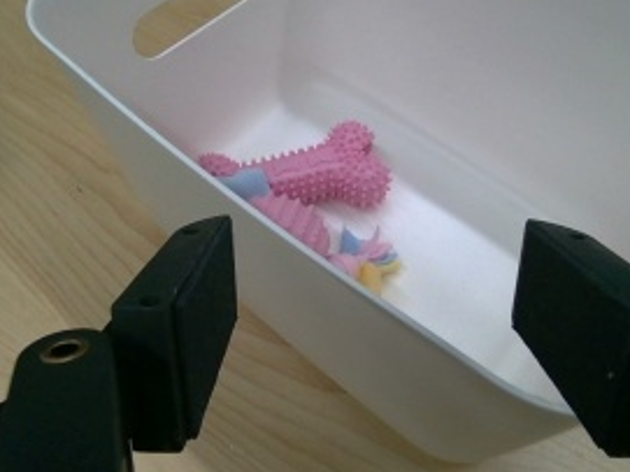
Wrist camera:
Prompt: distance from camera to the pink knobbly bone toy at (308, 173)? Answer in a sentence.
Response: Looking through the camera, the pink knobbly bone toy at (308, 173) is about 0.293 metres away.

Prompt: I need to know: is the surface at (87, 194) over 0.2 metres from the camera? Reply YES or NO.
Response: YES

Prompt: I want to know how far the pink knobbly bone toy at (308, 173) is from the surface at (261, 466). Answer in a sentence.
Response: The actual distance between the pink knobbly bone toy at (308, 173) and the surface at (261, 466) is close to 0.157 metres.

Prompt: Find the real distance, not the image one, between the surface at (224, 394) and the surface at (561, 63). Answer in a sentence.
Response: The 3D distance between the surface at (224, 394) and the surface at (561, 63) comes to 0.239 metres.

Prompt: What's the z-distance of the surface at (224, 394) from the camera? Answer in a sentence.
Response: The z-distance from the camera to the surface at (224, 394) is 0.266 metres.

